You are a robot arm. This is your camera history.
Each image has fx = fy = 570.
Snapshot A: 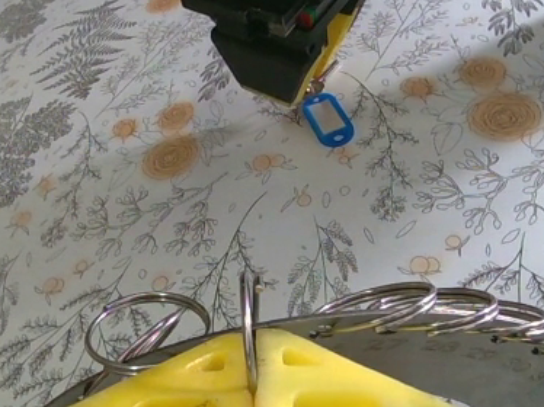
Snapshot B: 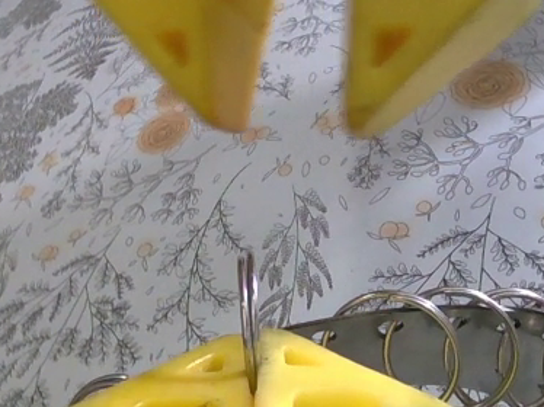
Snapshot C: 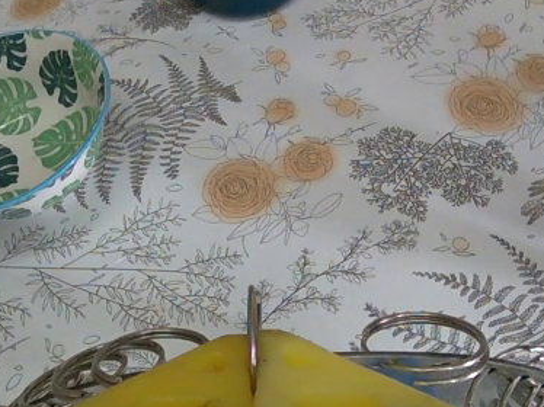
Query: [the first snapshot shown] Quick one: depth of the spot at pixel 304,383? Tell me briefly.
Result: The depth of the spot at pixel 304,383 is 7.6 centimeters.
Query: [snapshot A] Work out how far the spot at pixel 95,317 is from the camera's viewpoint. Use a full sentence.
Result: Judging by eye, the spot at pixel 95,317 is 29.7 centimeters from the camera.
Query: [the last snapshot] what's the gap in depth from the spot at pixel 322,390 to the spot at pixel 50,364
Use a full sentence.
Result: Behind the spot at pixel 322,390, at a greater camera distance, sits the spot at pixel 50,364, by 19.6 centimeters.
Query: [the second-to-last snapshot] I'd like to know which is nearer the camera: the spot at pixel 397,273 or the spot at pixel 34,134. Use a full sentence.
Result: Depth-wise, of the spot at pixel 397,273 and the spot at pixel 34,134, the nearer is the spot at pixel 397,273.
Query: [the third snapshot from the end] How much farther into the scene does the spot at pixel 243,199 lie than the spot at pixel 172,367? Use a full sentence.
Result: From the viewpoint, the spot at pixel 243,199 is farther than the spot at pixel 172,367 by approximately 24.6 centimeters.
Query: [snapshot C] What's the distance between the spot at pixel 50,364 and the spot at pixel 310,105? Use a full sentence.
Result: The 3D distance between the spot at pixel 50,364 and the spot at pixel 310,105 comes to 19.7 centimeters.
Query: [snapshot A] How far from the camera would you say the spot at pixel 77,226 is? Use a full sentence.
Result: Relative to the camera, the spot at pixel 77,226 sits at a depth of 34.8 centimeters.
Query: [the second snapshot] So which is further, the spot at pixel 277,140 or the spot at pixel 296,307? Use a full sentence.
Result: Ranking the spot at pixel 277,140 and the spot at pixel 296,307 by depth, the farther comes out as the spot at pixel 277,140.
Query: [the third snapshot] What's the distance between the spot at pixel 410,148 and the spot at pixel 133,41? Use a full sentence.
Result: The distance of the spot at pixel 410,148 from the spot at pixel 133,41 is about 20.0 centimeters.
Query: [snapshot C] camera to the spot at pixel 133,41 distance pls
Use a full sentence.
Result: Relative to the camera, the spot at pixel 133,41 sits at a depth of 37.8 centimeters.
